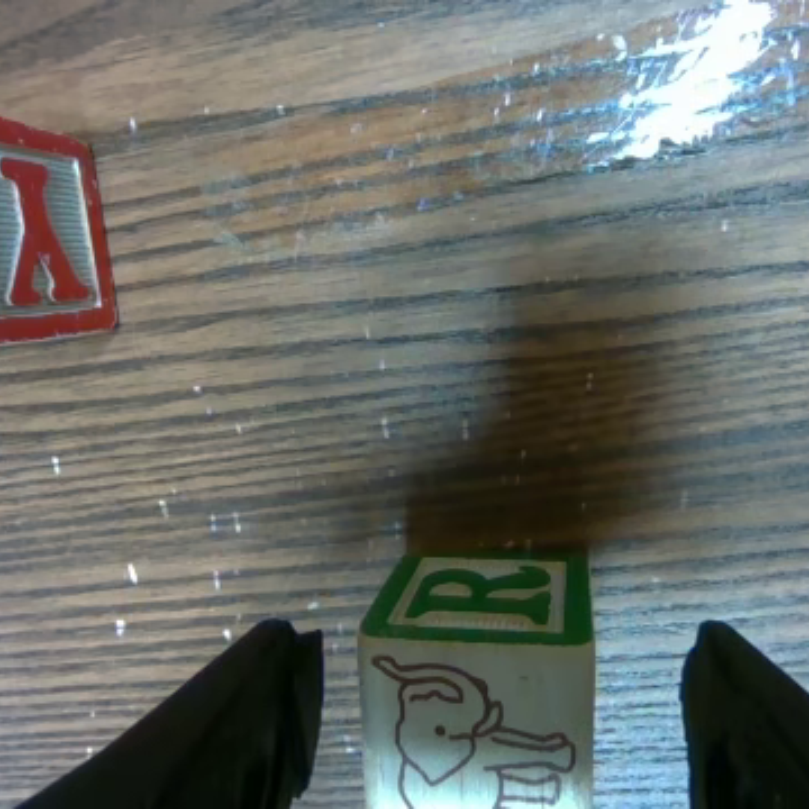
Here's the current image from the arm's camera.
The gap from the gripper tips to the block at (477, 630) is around 0.8 centimeters.
